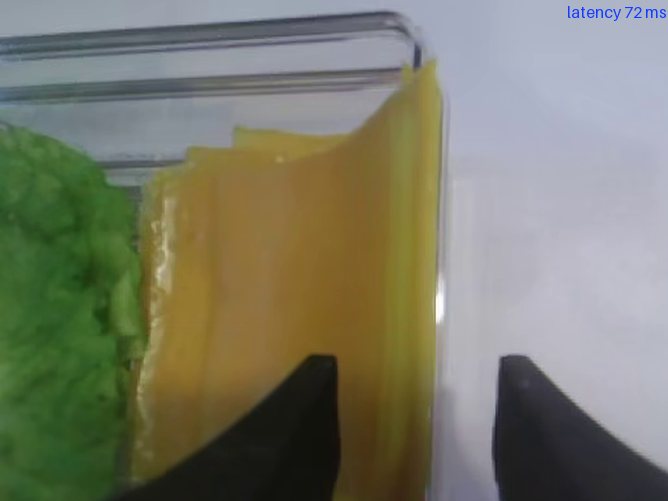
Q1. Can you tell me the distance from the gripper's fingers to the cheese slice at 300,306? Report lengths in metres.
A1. 0.046

